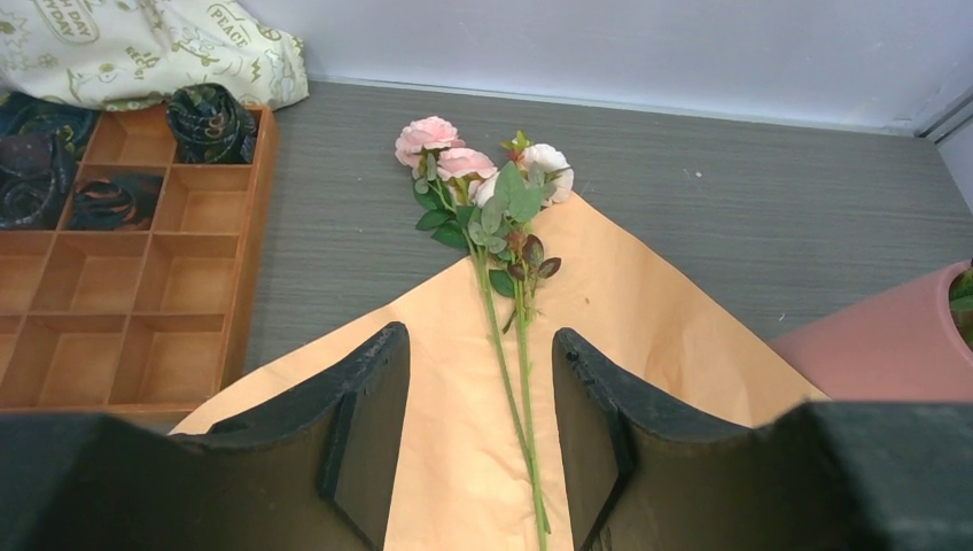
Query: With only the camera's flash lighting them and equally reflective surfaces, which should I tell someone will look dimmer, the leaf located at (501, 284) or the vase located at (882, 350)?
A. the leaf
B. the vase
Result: A. the leaf
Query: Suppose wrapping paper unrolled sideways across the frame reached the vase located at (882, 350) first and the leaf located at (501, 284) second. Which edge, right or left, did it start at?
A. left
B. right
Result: B. right
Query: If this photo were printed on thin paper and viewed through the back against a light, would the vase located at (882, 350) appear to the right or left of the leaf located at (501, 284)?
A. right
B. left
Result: B. left
